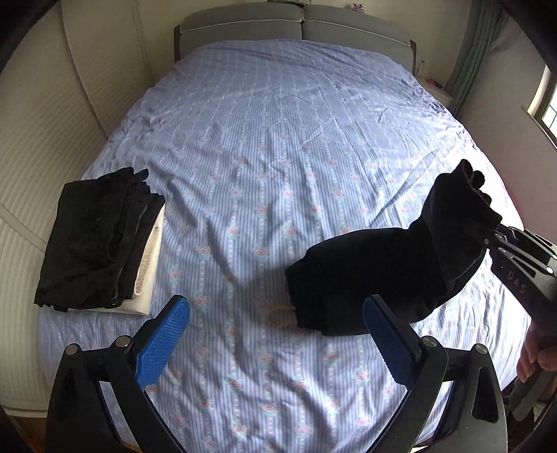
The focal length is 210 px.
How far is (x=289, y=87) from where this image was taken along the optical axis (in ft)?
2.15

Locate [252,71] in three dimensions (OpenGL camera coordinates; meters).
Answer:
(-0.106, 0.754, -0.764)

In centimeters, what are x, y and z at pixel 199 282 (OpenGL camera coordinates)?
(-12.8, -7.7, -33.5)

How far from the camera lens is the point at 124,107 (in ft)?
3.75

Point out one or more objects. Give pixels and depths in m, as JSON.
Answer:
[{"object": "blue flowered bedsheet", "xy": [278, 157], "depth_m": 0.462}, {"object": "black pants", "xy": [379, 268], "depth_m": 0.251}]

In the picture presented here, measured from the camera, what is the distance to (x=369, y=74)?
0.83 m

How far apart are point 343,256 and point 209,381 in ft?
0.91

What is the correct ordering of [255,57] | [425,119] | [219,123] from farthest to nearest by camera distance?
[255,57] → [425,119] → [219,123]

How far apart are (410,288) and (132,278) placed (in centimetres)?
40.3

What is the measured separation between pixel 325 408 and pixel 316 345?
0.11 meters

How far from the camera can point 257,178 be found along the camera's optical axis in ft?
1.44

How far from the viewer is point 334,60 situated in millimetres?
855

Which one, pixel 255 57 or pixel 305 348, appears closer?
pixel 305 348

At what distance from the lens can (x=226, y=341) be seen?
0.979 ft

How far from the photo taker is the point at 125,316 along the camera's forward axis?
0.30 m

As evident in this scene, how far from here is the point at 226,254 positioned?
348 mm

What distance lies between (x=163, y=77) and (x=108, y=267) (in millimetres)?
1226

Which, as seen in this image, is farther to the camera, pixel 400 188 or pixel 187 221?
pixel 400 188
